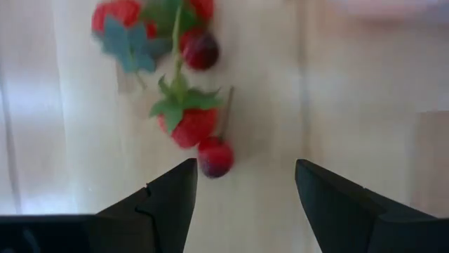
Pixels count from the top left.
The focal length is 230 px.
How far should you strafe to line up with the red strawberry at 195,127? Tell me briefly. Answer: It comes to 2.7 centimetres to the left.
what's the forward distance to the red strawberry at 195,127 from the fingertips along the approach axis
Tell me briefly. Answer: Still 2.2 centimetres.
